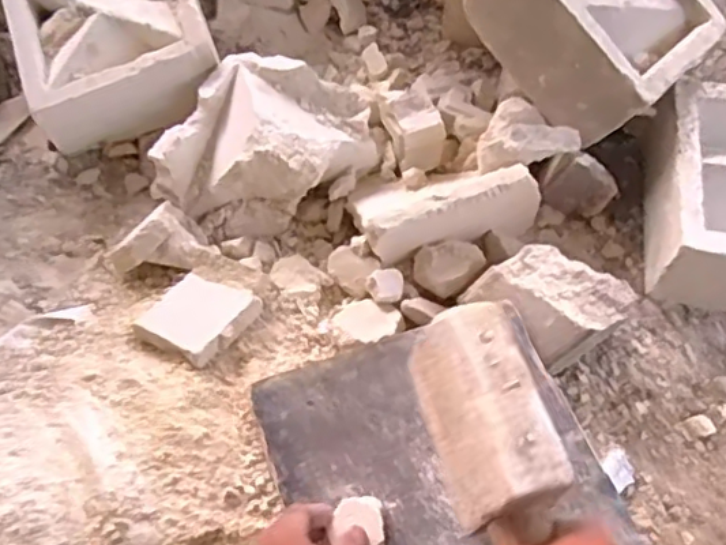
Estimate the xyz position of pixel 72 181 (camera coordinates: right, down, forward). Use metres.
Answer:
(-0.314, -0.098, 0.824)

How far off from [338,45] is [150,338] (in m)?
0.454

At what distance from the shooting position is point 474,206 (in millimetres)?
736

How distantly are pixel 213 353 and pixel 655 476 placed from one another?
395 mm

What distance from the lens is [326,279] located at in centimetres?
74.4

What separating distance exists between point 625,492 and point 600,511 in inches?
3.07

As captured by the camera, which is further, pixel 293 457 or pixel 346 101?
pixel 346 101

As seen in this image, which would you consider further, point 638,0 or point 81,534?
point 638,0

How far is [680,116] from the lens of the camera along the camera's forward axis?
755mm

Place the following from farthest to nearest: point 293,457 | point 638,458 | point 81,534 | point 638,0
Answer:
point 638,0, point 638,458, point 293,457, point 81,534

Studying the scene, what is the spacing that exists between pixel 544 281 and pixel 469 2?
0.291 metres

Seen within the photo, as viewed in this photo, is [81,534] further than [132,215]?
No

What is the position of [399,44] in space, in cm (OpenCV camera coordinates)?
(4.5, -27.9, 94.5)

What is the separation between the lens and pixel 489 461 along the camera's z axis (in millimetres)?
497

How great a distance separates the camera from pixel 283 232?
2.610 ft

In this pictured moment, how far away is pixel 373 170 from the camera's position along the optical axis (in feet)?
2.691

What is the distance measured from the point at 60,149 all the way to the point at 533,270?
1.677 ft

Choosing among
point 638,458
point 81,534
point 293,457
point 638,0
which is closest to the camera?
point 81,534

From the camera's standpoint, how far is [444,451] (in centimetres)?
56.4

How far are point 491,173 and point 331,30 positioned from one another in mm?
325

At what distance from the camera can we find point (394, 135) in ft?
2.655

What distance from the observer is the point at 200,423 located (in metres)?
0.601

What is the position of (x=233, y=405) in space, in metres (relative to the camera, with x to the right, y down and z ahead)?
(-0.107, 0.110, 0.634)
